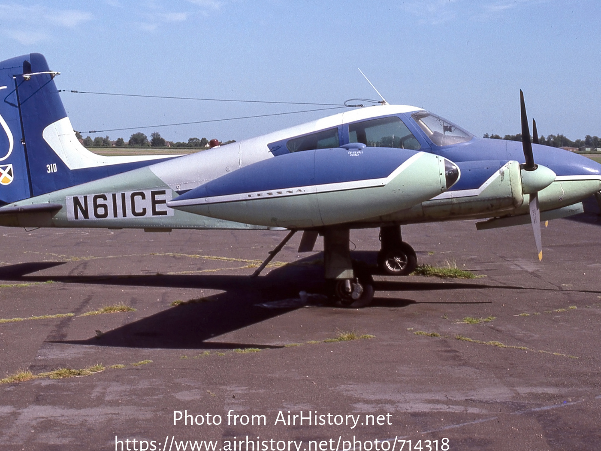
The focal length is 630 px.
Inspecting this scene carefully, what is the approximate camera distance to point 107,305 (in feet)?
30.9

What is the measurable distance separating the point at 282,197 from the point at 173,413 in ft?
10.1

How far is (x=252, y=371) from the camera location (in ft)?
21.1

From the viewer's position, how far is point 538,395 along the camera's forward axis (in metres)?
5.61

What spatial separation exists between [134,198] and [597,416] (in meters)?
7.52

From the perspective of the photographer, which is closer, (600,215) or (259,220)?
(259,220)

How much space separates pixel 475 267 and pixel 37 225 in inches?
322

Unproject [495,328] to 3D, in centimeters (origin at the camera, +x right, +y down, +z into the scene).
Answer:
(243, 128, 795)

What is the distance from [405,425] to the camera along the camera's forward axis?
5.00m

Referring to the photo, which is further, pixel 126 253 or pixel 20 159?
pixel 126 253

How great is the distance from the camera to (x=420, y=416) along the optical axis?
17.0 ft

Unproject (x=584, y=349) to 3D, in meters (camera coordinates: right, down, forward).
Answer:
(3.08, 1.35, 6.98)

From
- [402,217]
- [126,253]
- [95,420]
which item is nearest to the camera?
[95,420]

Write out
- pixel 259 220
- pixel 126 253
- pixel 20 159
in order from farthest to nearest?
1. pixel 126 253
2. pixel 20 159
3. pixel 259 220

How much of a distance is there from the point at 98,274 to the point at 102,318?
3.41m

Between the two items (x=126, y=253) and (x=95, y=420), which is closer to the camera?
(x=95, y=420)

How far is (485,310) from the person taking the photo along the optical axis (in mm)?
8879

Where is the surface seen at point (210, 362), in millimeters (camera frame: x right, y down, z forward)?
(-962, 1465, 6755)

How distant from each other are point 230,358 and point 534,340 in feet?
11.5

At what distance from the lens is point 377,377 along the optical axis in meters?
6.21

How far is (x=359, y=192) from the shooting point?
7327 millimetres

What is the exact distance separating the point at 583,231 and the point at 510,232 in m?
1.87

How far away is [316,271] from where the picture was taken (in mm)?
12201
